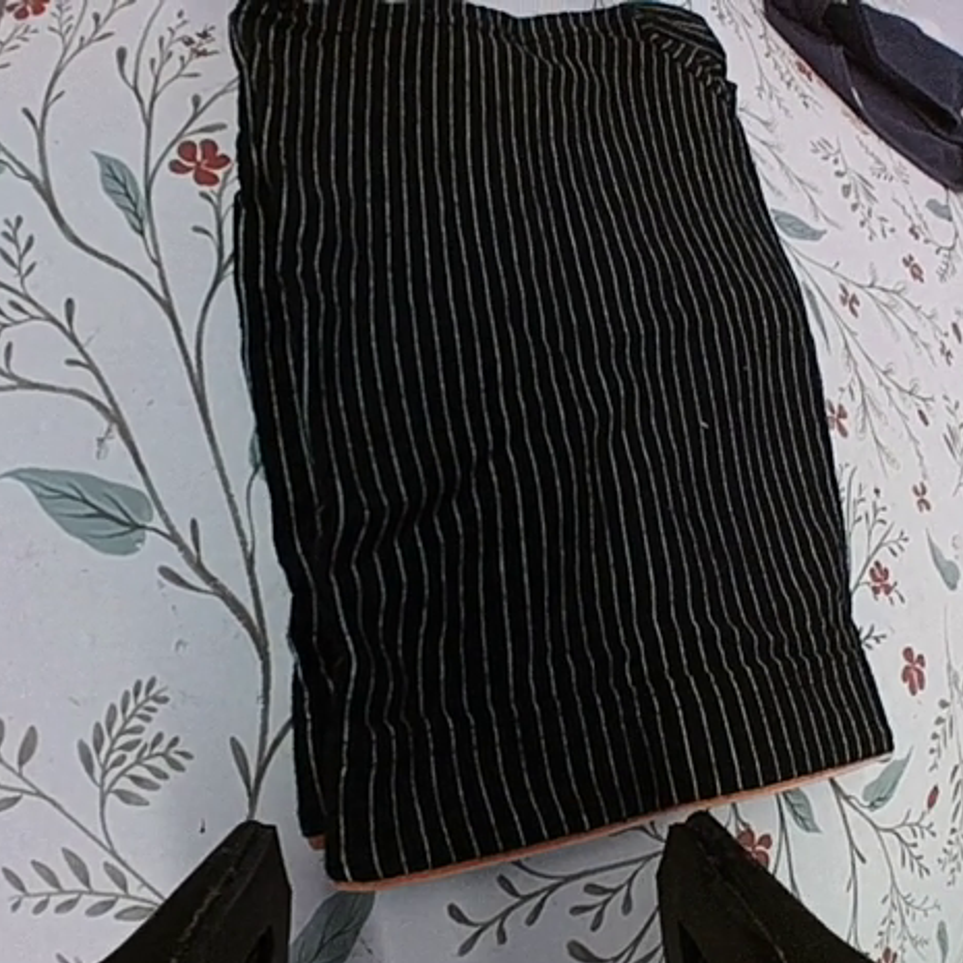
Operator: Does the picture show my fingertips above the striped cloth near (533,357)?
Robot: no
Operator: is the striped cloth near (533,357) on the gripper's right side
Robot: yes
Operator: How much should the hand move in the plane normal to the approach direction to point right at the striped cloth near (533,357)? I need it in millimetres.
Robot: right by 16 millimetres, up by 45 millimetres
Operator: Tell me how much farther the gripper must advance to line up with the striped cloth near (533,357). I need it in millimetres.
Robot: 105 millimetres
